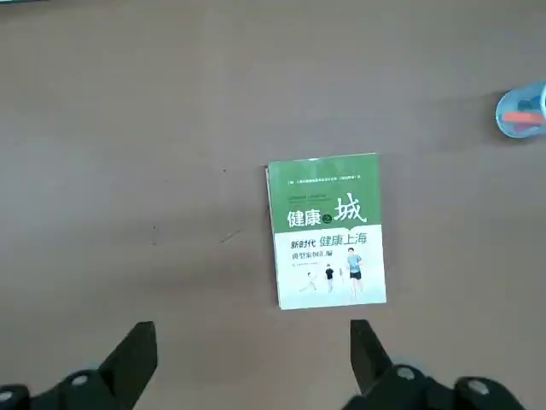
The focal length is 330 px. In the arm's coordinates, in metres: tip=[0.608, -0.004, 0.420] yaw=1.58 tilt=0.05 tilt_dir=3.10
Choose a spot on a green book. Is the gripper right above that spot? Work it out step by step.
Green book: at (326, 233)
Where the gripper would land: (269, 222)
Error right in the image ≈ 0.091 m
Error up in the image ≈ -0.014 m
Image right, in the arm's axes = (cos(yaw), sin(yaw)) = (cos(1.58), sin(1.58)) = (-0.009, 1.000)
Image up, in the arm's axes = (-sin(yaw), cos(yaw)) = (-1.000, -0.009)
Move = error right · image right + error up · image up = 0.091 · (-0.009, 1.000) + (-0.014) · (-1.000, -0.009) = (0.013, 0.091) m
New position = tip + move = (0.608, -0.004) + (0.013, 0.091) = (0.621, 0.087) m
Distance to move = √(0.013² + 0.091²) = 0.092 m
Lined up (within 0.02 m)? 0.092 ≥ 0.02, so no
